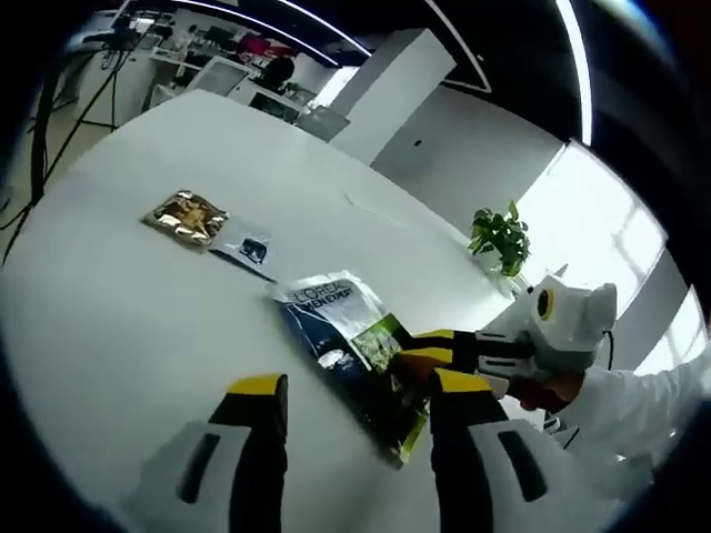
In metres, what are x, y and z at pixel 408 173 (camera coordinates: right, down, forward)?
(0.683, -1.340, 3.156)

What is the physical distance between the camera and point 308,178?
1.297 feet

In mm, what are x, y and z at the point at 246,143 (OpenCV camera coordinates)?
(-206, -221, 344)

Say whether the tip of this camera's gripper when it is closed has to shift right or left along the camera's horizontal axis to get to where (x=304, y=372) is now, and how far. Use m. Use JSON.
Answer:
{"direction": "left", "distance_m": 0.032}

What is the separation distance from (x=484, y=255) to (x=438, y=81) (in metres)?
2.663

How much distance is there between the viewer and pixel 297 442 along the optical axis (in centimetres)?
9.5

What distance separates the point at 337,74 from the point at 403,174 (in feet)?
10.228

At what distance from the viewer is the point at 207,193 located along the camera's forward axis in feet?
0.622

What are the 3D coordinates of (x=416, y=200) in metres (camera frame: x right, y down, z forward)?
(0.303, -0.365, 1.233)

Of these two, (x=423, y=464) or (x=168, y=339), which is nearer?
(x=168, y=339)

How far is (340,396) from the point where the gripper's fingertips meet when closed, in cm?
3.7

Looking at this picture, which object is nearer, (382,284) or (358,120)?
(382,284)

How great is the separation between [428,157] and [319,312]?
3.344 m

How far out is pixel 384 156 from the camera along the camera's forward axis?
3.467 meters

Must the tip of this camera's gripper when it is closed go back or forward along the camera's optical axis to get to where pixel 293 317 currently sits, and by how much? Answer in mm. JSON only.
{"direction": "forward", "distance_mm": 35}

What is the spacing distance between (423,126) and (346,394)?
3.796 meters

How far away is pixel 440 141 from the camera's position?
2848 millimetres

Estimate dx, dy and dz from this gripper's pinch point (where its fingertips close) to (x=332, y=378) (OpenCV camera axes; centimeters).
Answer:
(-1.6, 2.4, 1.9)

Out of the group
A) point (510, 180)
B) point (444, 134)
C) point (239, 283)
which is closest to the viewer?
point (239, 283)

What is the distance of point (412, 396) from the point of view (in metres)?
0.170

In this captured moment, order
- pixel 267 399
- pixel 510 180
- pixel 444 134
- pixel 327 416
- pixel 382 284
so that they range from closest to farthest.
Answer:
1. pixel 267 399
2. pixel 327 416
3. pixel 382 284
4. pixel 510 180
5. pixel 444 134

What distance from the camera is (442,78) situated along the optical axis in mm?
2188

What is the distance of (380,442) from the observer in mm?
122

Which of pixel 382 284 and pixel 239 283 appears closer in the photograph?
pixel 239 283

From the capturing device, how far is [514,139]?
7.023 feet

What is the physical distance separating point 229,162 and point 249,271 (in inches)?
7.78

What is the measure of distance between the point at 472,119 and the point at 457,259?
2.974 meters
